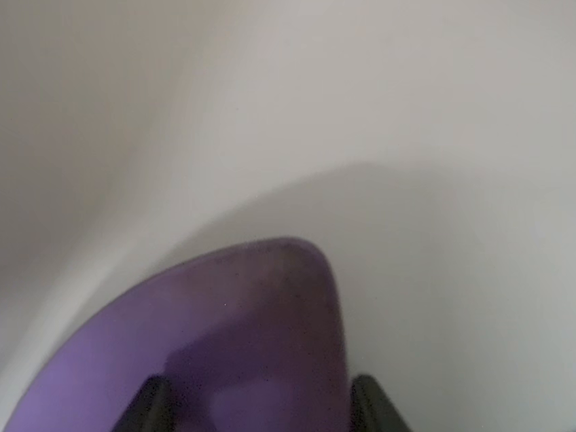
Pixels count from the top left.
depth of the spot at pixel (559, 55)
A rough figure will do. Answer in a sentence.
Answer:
The estimated depth of the spot at pixel (559, 55) from the camera is 103 mm.
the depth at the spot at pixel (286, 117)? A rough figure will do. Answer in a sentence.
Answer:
In this image, the depth of the spot at pixel (286, 117) is roughly 110 mm.
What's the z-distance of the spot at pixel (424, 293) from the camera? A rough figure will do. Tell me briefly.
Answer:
The depth of the spot at pixel (424, 293) is 109 mm.
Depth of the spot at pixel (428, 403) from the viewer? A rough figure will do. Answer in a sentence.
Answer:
The spot at pixel (428, 403) has a depth from the camera of 110 mm.
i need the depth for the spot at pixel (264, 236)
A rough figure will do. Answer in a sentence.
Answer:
Measured from the camera, the spot at pixel (264, 236) is 112 mm away.
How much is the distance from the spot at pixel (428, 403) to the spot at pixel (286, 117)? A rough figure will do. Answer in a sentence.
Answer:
As the crow flies, the spot at pixel (428, 403) to the spot at pixel (286, 117) is 67 mm.
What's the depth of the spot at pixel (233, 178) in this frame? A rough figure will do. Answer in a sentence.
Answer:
The spot at pixel (233, 178) is at a depth of 112 mm.
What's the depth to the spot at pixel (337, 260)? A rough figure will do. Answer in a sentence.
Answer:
The estimated depth of the spot at pixel (337, 260) from the camera is 111 mm.
